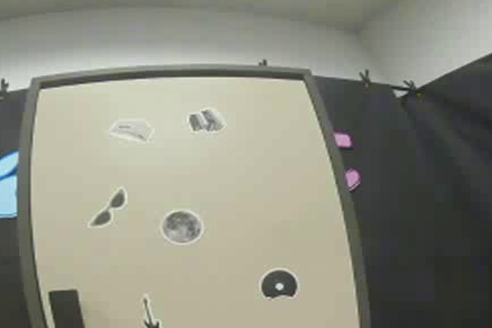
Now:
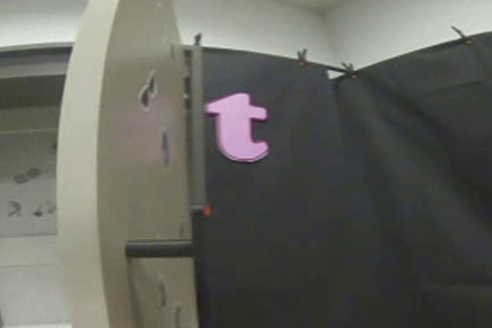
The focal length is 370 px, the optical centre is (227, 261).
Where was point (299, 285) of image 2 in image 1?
[405, 311]
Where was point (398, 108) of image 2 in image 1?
[471, 123]
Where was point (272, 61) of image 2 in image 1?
[340, 85]
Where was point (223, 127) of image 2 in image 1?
hidden
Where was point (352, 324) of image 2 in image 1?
out of view
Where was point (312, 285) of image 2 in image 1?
[417, 310]
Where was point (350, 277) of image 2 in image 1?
[450, 297]
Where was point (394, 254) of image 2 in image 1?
[489, 269]
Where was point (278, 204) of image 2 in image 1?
[377, 232]
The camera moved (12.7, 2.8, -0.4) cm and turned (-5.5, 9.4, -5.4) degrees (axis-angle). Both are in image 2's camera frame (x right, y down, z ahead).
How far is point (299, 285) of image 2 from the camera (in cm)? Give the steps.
Match in image 1: (405, 311)
Lens distortion: too large to triangulate
Estimated depth ~ 108.2 cm
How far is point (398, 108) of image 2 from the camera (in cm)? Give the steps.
Match in image 1: (471, 123)
Lens distortion: too large to triangulate
Estimated depth ~ 95.2 cm
